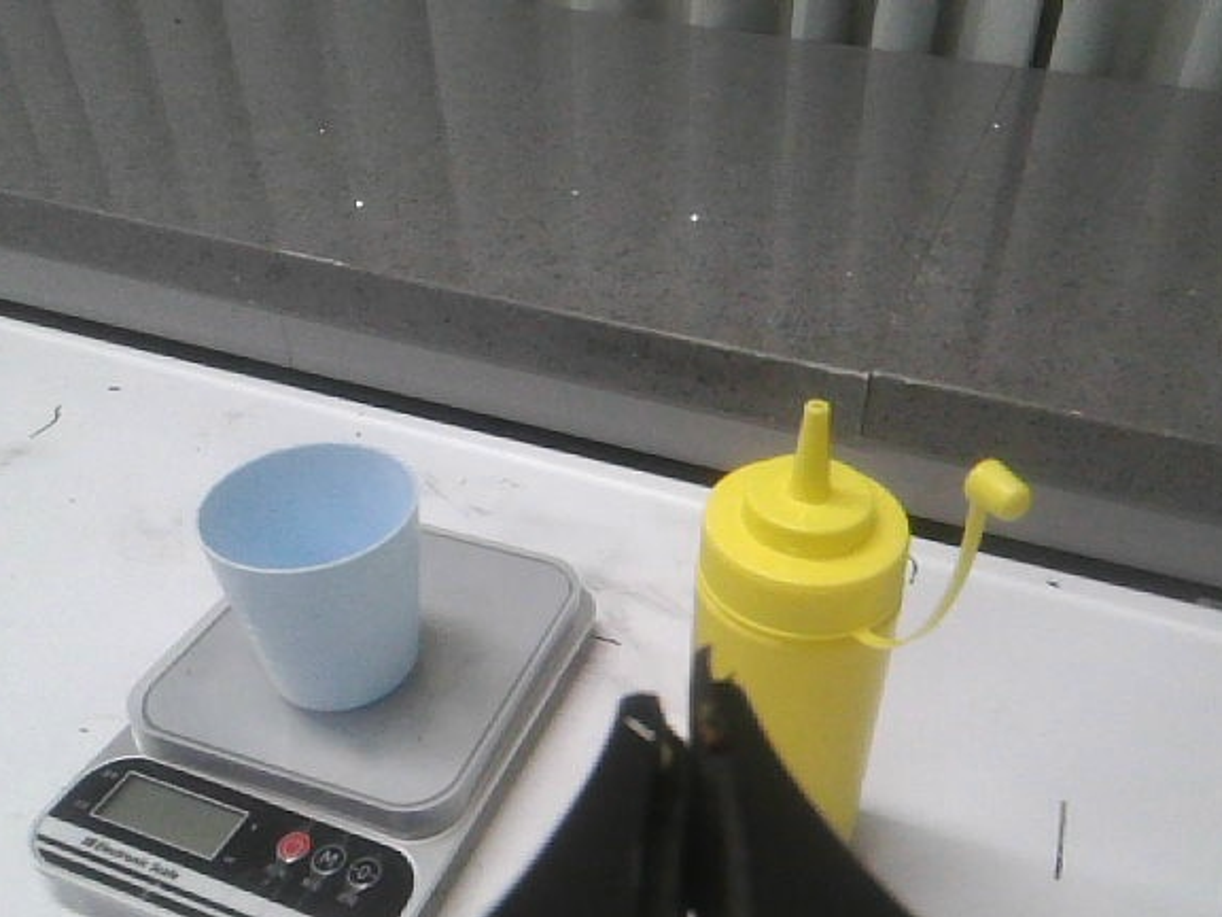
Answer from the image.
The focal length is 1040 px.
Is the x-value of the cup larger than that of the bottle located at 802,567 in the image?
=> no
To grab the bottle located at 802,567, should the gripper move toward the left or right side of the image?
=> right
